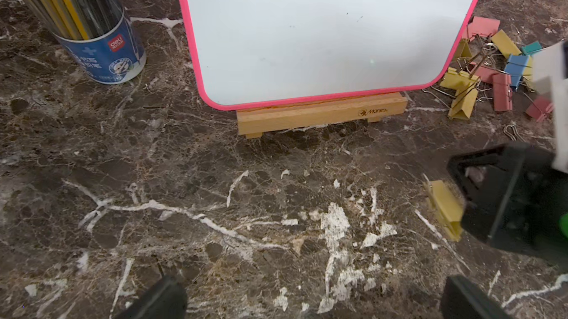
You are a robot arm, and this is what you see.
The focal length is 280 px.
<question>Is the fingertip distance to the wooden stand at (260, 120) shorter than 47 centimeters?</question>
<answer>yes</answer>
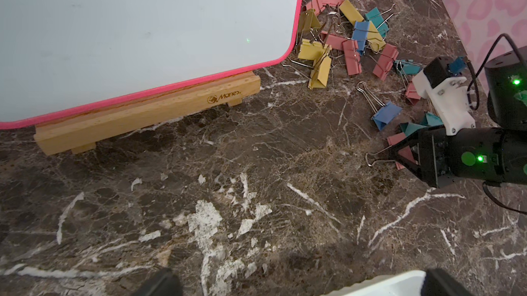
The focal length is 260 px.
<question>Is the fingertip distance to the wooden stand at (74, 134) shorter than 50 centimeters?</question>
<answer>yes</answer>
